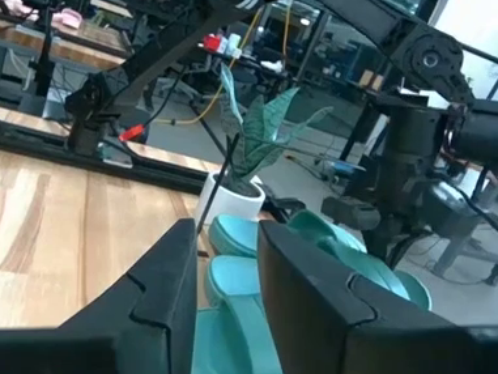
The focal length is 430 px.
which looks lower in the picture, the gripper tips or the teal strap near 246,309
In the picture, the teal strap near 246,309 appears lower than the gripper tips.
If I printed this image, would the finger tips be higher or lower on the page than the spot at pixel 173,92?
In the image, the finger tips appear lower than the spot at pixel 173,92.
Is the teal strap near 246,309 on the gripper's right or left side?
Right!
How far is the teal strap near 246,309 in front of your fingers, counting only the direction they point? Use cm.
The teal strap near 246,309: 18.7 cm.
